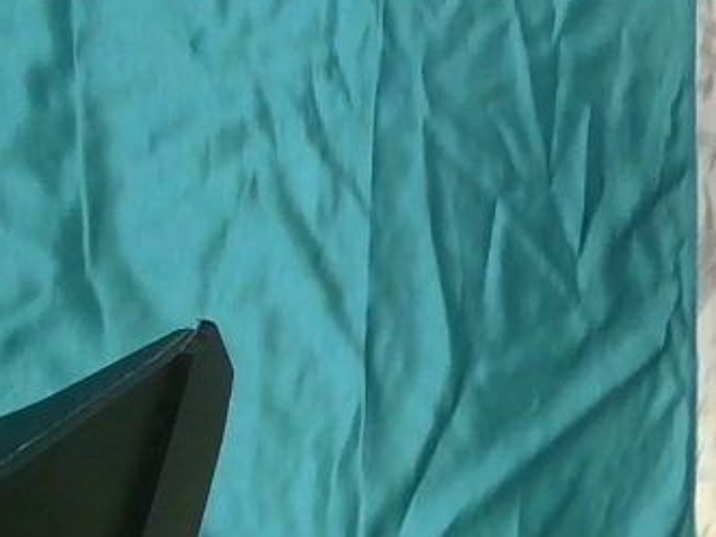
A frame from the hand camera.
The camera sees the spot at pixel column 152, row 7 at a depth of 0.344 m.
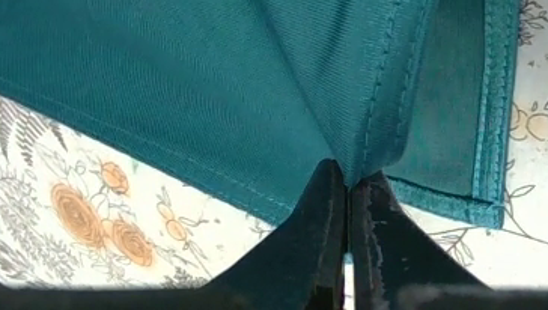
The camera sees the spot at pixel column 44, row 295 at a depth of 0.036 m.
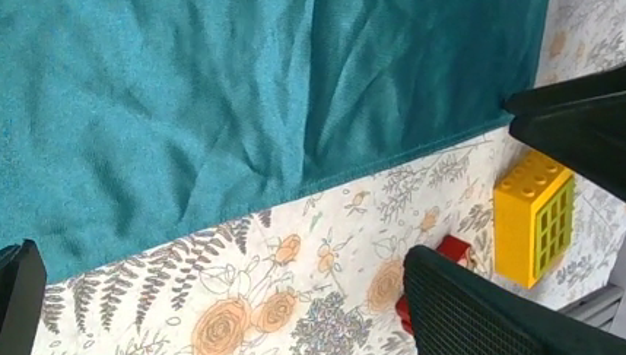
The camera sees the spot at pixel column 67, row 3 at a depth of 0.211 m.
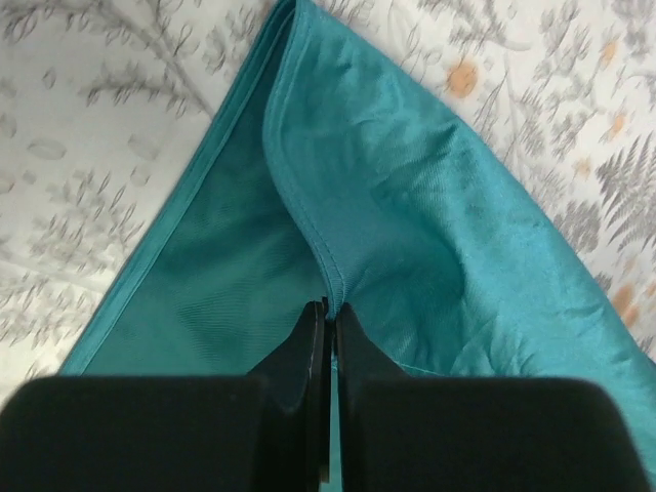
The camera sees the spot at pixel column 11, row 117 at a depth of 0.151 m.
